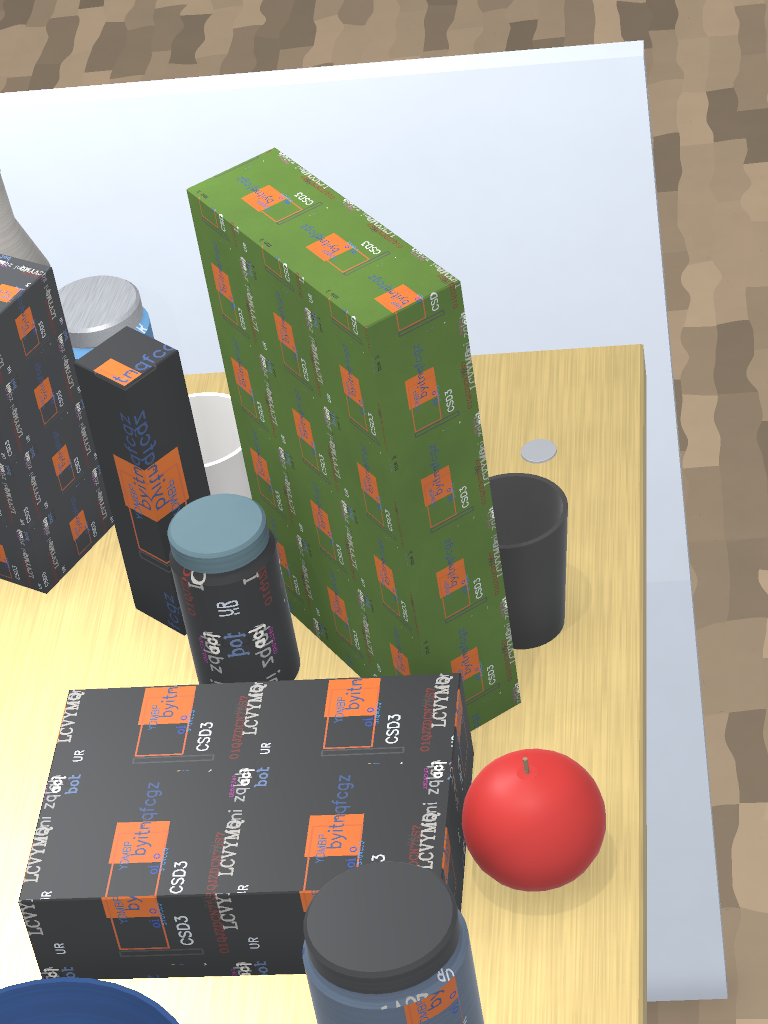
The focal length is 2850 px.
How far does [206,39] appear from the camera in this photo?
3.928 metres

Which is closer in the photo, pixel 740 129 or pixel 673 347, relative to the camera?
pixel 673 347

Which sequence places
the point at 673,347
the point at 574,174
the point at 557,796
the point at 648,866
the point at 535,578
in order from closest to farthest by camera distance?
the point at 557,796, the point at 535,578, the point at 574,174, the point at 648,866, the point at 673,347

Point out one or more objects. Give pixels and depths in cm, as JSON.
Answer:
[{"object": "box", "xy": [235, 817], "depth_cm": 149.0}, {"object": "cup", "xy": [532, 554], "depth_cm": 159.8}]

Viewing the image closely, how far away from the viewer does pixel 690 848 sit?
2.379 m

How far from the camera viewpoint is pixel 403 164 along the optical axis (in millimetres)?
1967

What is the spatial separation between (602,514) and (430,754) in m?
0.285

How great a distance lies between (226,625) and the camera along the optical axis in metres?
1.602

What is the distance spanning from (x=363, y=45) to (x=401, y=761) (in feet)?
8.112

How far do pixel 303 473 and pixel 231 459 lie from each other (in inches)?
5.03

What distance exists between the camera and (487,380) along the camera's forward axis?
73.14 inches

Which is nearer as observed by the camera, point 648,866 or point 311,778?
point 311,778

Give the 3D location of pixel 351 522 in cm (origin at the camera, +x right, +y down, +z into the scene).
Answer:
(-1.8, 0.6, 155.2)

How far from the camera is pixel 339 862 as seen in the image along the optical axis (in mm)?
1454

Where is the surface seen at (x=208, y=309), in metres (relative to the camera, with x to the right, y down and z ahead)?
(-0.127, -0.146, 2.058)

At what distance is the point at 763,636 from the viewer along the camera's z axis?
284.8 centimetres

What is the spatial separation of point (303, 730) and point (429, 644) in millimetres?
84

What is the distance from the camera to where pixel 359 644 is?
1.629 m
